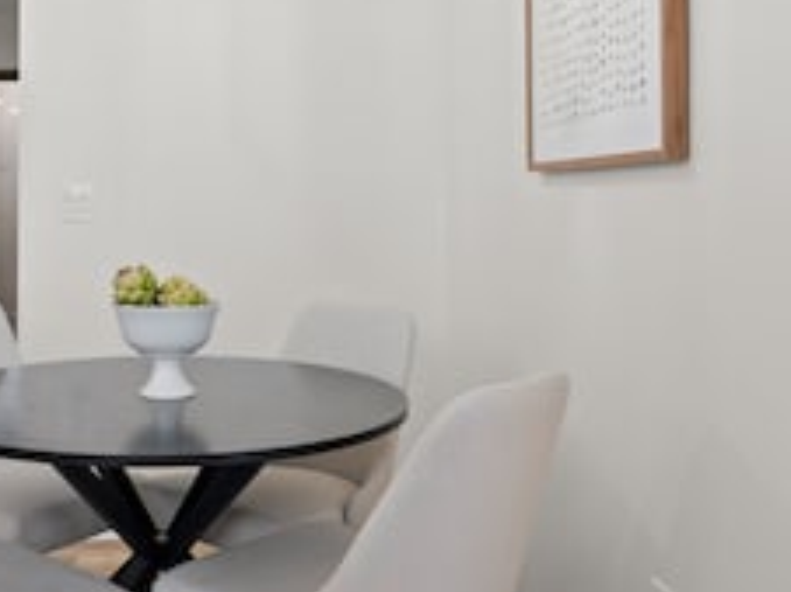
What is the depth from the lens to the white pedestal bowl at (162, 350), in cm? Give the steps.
Opposite edges: (115, 316), (216, 316)
Real size across the line of sight ~ 19.6 cm
Size in the image = 216 - 115 = 101 px
Focal length ~ 1160 px
Depth = focal length * real size / size in the image = 1160 * 19.6 / 101 = 225.1 cm
